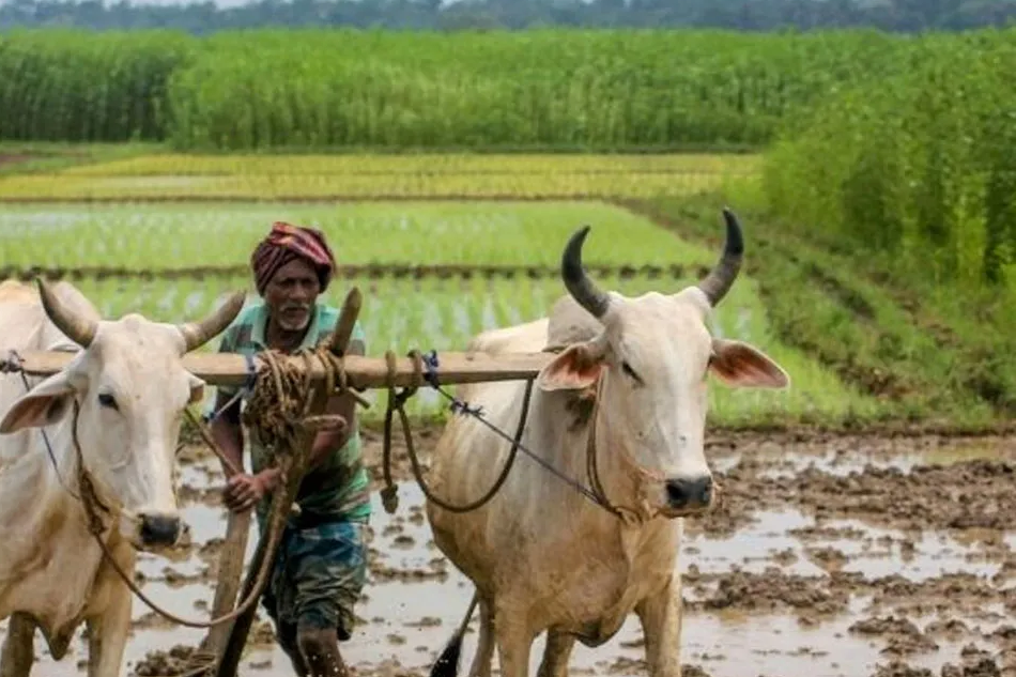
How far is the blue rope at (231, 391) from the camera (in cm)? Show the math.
Opposite edges: (211, 353), (211, 421)
Real size ~ 16.3 cm
Size in the image = 421 - 353 = 68 px
Focal length ~ 5520 px
Depth = focal length * real size / size in the image = 5520 * 16.3 / 68 = 1323.2 cm
